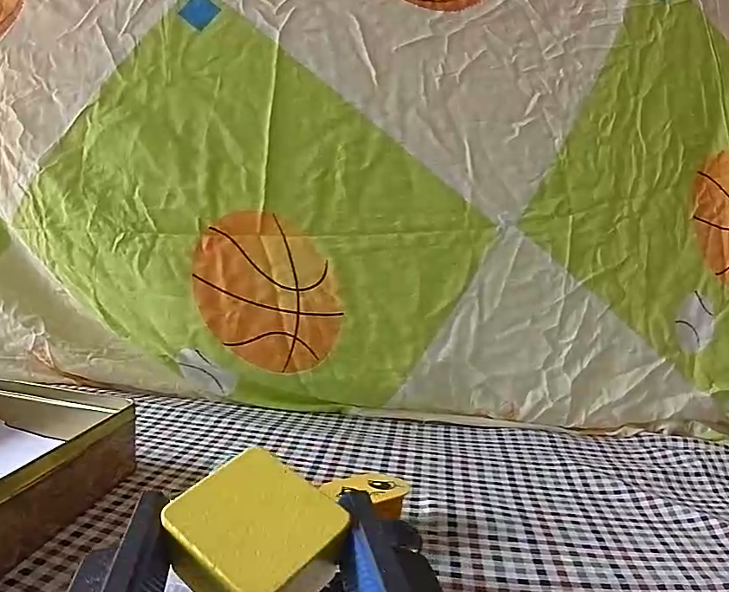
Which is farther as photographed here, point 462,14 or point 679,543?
point 462,14

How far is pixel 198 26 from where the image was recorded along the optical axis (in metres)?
0.505

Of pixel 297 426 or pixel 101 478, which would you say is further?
pixel 297 426

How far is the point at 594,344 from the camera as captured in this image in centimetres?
53.2

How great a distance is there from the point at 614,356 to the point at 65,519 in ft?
1.741

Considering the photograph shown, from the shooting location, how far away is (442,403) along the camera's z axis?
54.0cm

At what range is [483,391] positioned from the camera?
539 mm

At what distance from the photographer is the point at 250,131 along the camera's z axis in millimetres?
513

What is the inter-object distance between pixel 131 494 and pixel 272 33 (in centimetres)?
46.2

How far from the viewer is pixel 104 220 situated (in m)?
0.513

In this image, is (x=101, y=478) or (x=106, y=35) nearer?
(x=101, y=478)

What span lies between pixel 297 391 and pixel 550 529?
11.79 inches

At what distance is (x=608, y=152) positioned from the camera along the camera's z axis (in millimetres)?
525

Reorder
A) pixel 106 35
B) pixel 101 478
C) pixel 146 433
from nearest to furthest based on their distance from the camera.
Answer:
pixel 101 478 < pixel 146 433 < pixel 106 35

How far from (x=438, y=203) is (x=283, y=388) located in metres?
0.246

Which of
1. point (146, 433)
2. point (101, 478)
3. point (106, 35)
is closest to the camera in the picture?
point (101, 478)

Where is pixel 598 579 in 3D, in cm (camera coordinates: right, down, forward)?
(14.9, 15.8, 26.4)

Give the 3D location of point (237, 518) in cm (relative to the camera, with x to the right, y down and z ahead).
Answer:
(-2.4, 4.3, 9.5)

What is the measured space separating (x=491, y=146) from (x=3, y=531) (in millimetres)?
521

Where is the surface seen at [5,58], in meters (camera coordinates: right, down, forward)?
(-0.408, -0.310, 0.493)

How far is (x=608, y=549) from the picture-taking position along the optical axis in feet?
0.982

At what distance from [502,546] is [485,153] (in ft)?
1.218

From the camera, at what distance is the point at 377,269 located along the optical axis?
524 mm
